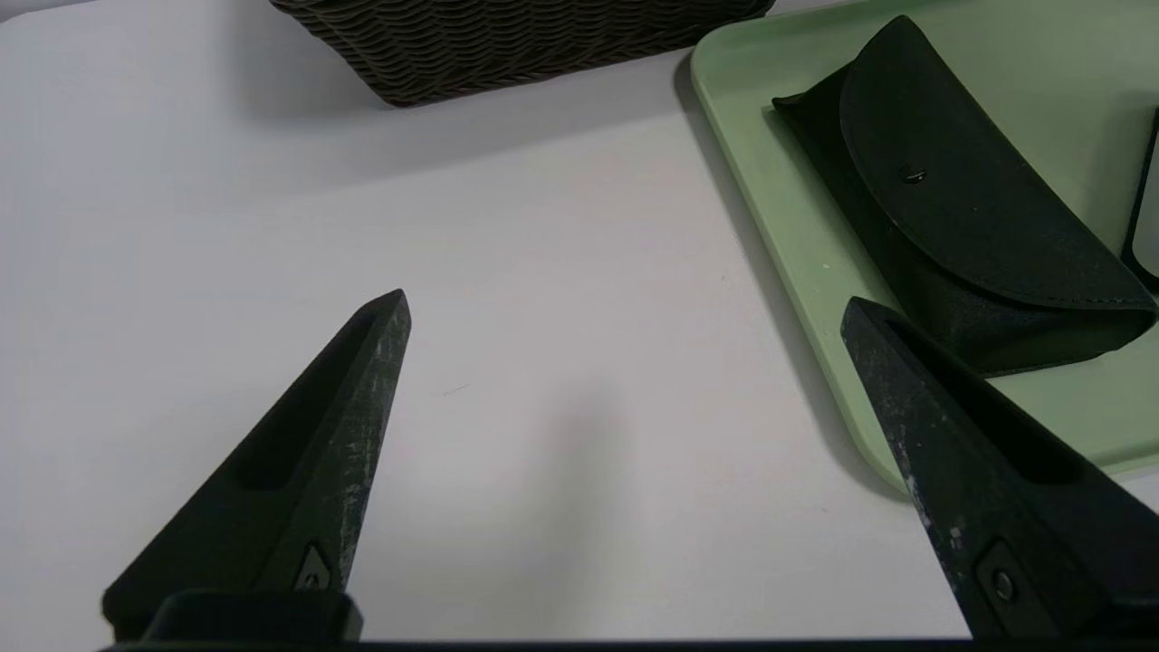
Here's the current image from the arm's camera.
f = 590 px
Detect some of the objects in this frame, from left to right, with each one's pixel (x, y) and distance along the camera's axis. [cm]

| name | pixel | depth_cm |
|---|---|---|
| dark brown wicker basket | [408, 52] | 28.3 |
| black leather glasses case | [973, 246] | 22.5 |
| light green tray | [1073, 85] | 30.3 |
| black and white object | [1140, 254] | 24.0 |

